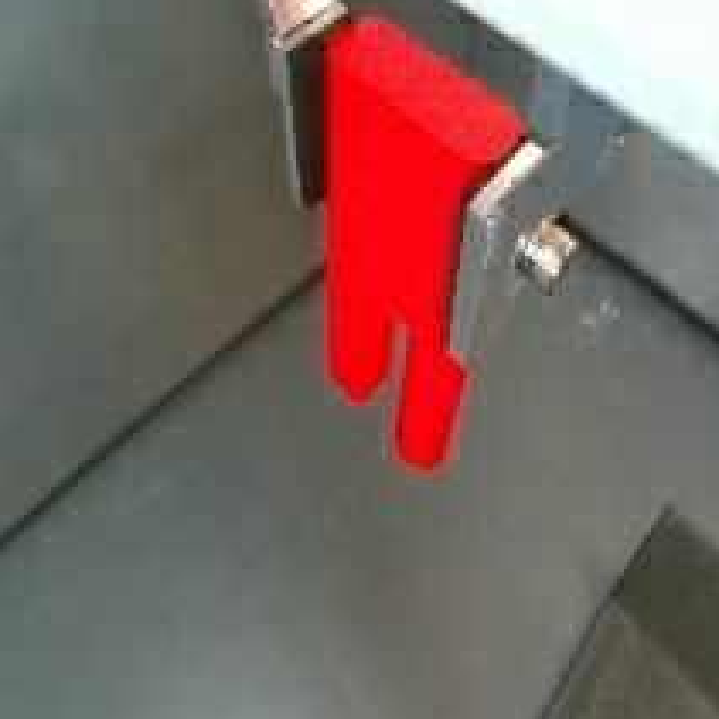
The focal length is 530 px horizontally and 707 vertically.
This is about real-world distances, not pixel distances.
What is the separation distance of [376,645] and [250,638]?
5.5 cm

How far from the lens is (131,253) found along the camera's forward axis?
270 mm

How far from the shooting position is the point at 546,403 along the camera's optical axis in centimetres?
29.0

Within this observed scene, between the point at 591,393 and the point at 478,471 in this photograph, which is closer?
the point at 478,471

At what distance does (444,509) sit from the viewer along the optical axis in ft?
0.858

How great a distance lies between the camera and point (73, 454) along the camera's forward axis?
0.261 metres

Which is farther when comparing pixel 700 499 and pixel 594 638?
pixel 700 499

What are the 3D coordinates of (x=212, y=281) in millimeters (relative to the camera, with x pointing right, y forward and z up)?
(-80, 292, 32)

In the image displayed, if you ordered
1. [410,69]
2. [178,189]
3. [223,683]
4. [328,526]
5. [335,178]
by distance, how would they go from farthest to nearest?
[178,189], [328,526], [223,683], [335,178], [410,69]

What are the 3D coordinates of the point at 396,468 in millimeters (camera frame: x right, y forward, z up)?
(19, 272, -42)

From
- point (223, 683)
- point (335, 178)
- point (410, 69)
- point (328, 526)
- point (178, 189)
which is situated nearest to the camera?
point (410, 69)

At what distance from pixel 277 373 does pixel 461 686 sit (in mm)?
152

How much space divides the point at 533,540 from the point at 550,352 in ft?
0.295

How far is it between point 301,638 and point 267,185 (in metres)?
0.184

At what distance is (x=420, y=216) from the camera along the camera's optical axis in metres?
0.121

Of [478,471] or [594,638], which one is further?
[478,471]

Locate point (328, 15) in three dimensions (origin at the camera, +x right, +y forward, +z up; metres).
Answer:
(-0.007, 0.127, 0.063)

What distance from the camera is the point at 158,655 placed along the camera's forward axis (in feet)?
0.755

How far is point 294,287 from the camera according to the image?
318 mm

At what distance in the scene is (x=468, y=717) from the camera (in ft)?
0.721

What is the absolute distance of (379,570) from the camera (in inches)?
9.75

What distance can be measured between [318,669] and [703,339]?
261 millimetres

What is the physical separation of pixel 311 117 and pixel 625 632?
208mm
